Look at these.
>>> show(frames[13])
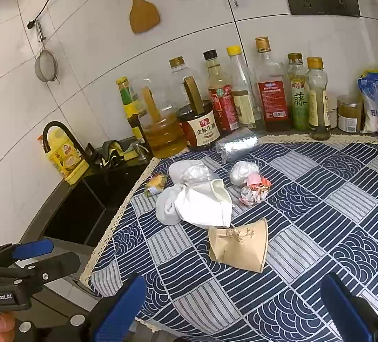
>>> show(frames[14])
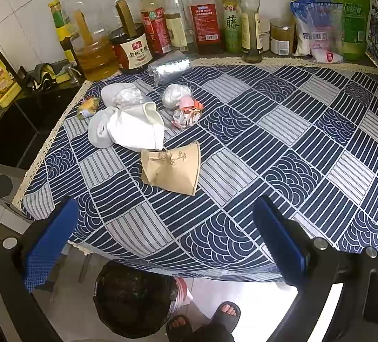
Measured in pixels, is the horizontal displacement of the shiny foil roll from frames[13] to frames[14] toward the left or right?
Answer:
Left.
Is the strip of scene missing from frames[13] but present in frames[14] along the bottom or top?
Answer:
Bottom.
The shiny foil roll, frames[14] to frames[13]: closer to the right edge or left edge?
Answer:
Right edge.
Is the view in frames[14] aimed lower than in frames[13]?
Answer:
Yes.
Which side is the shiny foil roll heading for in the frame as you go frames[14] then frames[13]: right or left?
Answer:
Right.
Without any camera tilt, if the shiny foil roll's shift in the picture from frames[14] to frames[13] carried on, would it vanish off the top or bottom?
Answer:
Bottom.
